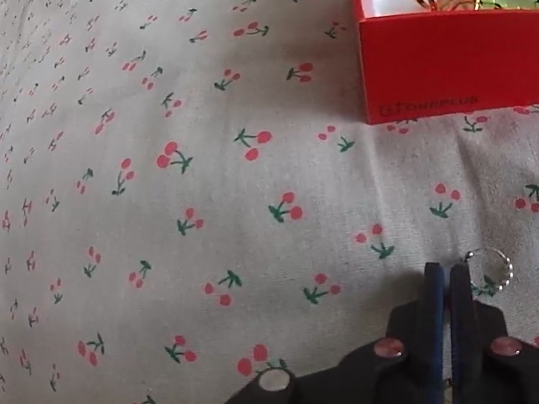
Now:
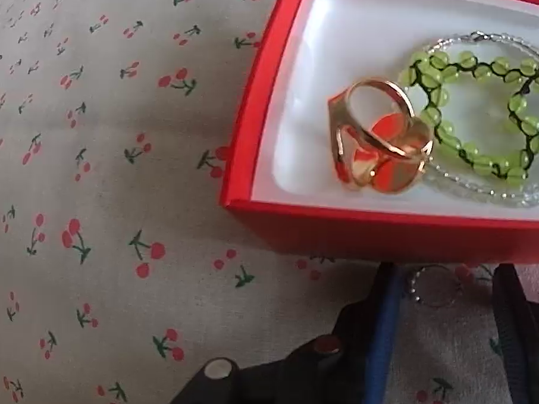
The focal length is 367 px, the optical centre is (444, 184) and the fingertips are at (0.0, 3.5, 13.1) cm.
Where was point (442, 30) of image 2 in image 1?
out of view
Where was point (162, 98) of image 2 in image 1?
[241, 42]
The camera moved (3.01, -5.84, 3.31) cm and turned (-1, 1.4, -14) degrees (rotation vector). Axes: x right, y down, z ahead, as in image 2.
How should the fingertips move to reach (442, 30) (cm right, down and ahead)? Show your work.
Same point in image 1: out of view, so can't triangulate
Estimated depth ~ 11.5 cm
Right of the camera ~ -0.1 cm
Down from the camera ~ -5.1 cm
Offset = (right, down, depth) - fingertips = (-0.1, -5.1, 11.5) - (0.0, 3.5, 13.1) = (-0.1, -8.6, -1.6) cm
Between the fingers? no
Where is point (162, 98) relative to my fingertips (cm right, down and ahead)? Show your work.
Same point in image 1: (241, 42)
Lens distortion: too large to triangulate
Estimated depth ~ 11.2 cm
Right of the camera ~ -11.3 cm
Down from the camera ~ -3.5 cm
Offset = (right, down, depth) - fingertips = (-11.3, -3.5, 11.2) - (0.0, 3.5, 13.1) = (-11.3, -7.0, -1.9) cm
Between the fingers? no
